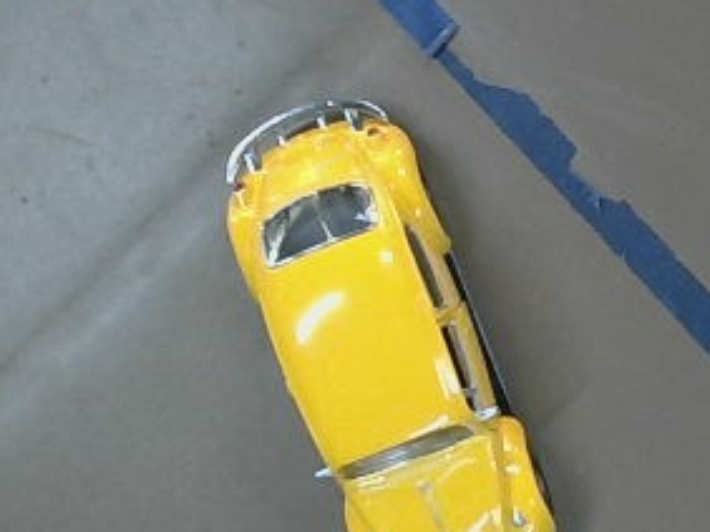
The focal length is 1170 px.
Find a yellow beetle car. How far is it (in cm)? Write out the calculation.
Location: (341, 245)
Opposite edges: (292, 394), (475, 323)
Apparent size = √((475 − 292)² + (394 − 323)²) = 196 px
Actual size ≈ 4.5 cm
Depth = focal length × actual size ÷ apparent size = 1170 × 4.5 ÷ 196 = 26.9 cm
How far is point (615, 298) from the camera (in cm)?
28.9
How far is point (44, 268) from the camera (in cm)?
30.1
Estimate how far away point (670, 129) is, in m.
0.28
